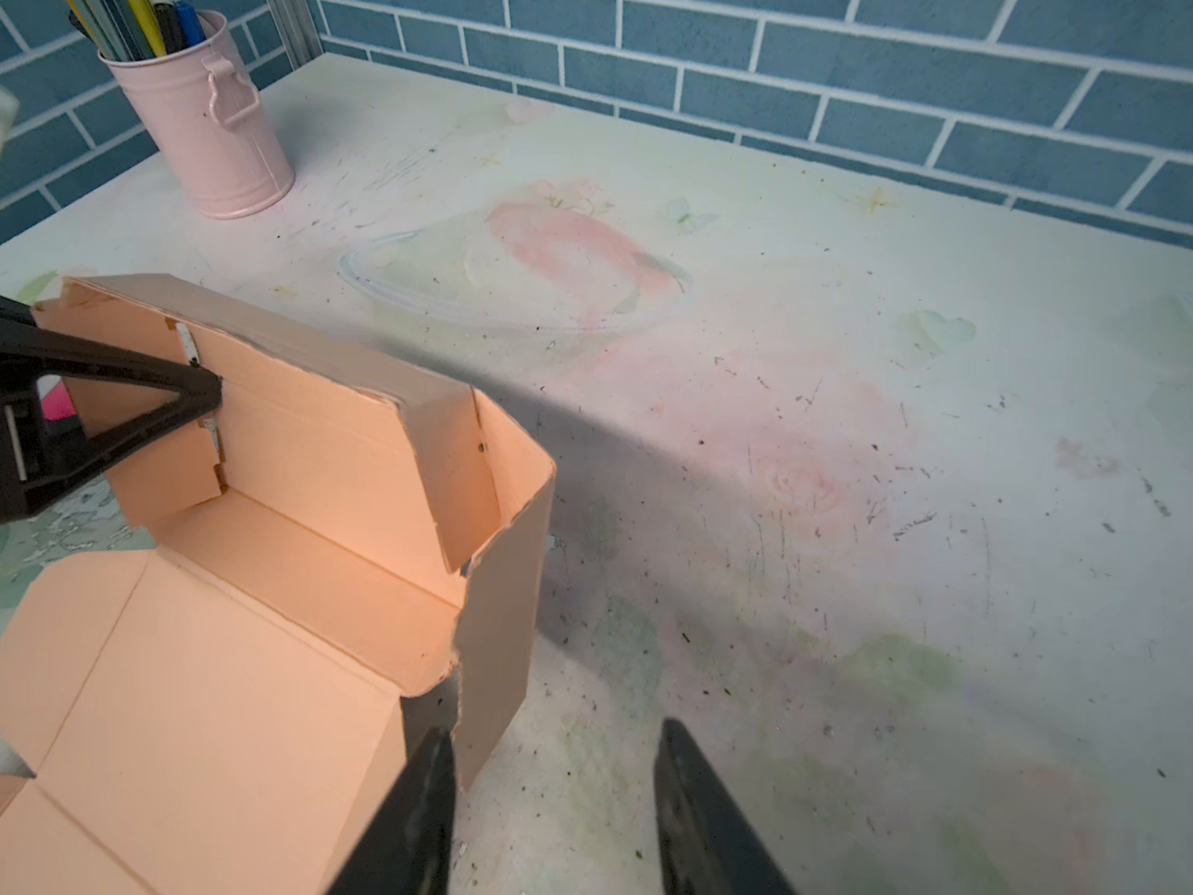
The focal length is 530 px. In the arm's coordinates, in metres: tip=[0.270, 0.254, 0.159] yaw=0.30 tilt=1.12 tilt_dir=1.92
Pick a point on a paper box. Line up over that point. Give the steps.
Paper box: at (217, 687)
Going straight down, the gripper lands at: (576, 819)
Gap right in the picture ~ -0.134 m
Gap up in the picture ~ 0.034 m
Picture right, in the arm's axes = (cos(yaw), sin(yaw)) = (cos(0.30), sin(0.30)) = (0.955, 0.296)
Picture up, in the arm's axes = (-sin(yaw), cos(yaw)) = (-0.296, 0.955)
Move = gap right * picture right + gap up * picture up = -0.134 * (0.955, 0.296) + 0.034 * (-0.296, 0.955) = (-0.138, -0.007) m
Target = tip + move = (0.270, 0.254) + (-0.138, -0.007) = (0.132, 0.247) m
Length of the move = sqrt((-0.138)**2 + (-0.007)**2) = 0.138 m
Lined up to begin with (within 0.02 m)? 0.138 >= 0.02, so no
